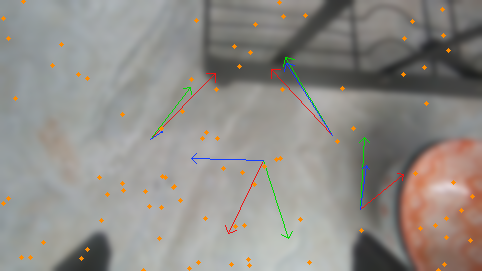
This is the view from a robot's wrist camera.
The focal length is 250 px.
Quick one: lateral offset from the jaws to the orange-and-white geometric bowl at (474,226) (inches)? right: 8.5
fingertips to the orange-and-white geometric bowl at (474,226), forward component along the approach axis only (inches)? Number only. 3.6
